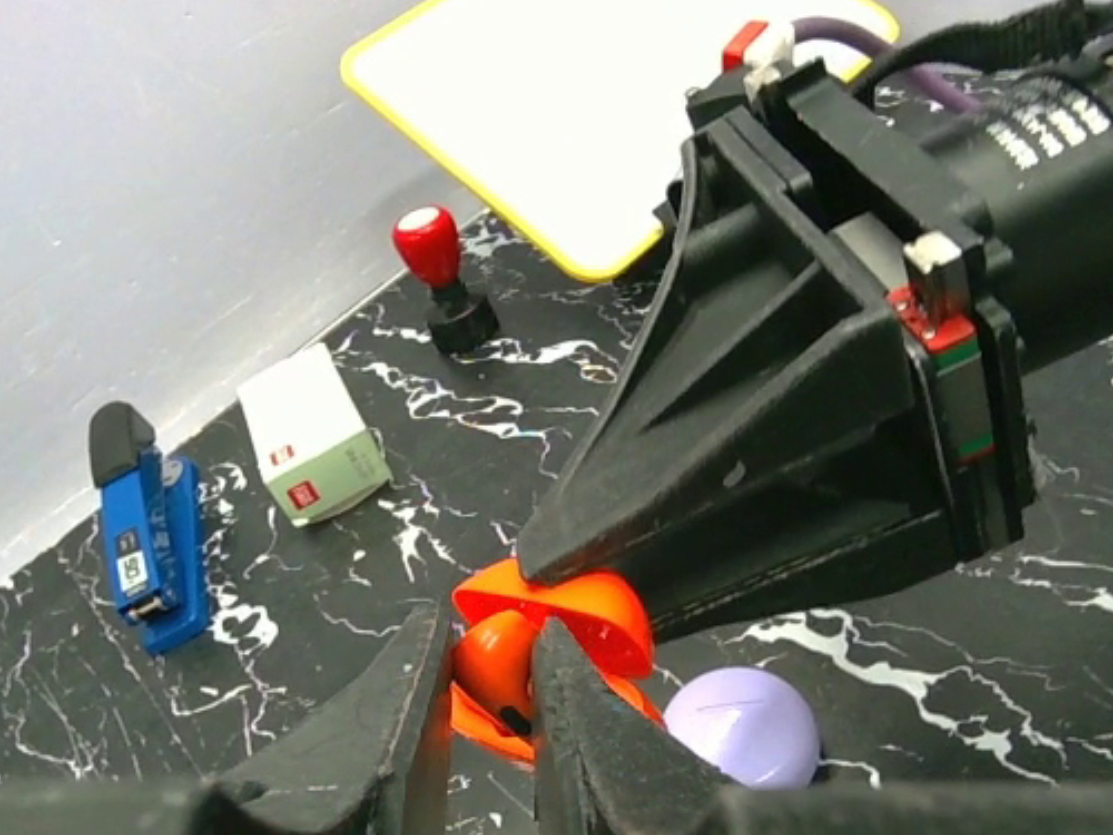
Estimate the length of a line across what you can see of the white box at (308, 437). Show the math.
Physical span: about 5.5 cm
Edge pixels: (259, 463), (357, 412)
Span in the image = sqrt((357 - 259)^2 + (463 - 412)^2) = 110 px
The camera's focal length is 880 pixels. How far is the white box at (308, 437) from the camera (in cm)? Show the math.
Depth = focal length * physical span / span in the image = 880 * 5.5 / 110 = 44.0 cm
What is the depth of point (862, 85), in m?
0.190
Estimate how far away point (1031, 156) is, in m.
0.163
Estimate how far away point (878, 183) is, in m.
0.163
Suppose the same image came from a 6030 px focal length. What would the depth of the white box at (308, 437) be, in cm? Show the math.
Depth = focal length * physical span / span in the image = 6030 * 5.5 / 110 = 301.5 cm
